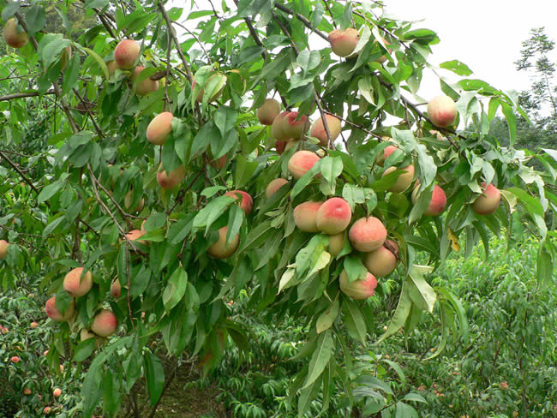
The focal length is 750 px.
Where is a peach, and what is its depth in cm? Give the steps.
Location: (367, 234)
Endpoints: (350, 241), (384, 227)
Apparent span = sqrt((384 - 350)**2 + (241 - 227)**2) = 37 px
True span ~ 6.7 cm
Depth = focal length * true span / apparent span = 750 * 6.7 / 37 = 135.8 cm
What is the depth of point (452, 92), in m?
1.642
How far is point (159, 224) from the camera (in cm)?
170.6
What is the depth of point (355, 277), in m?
1.353
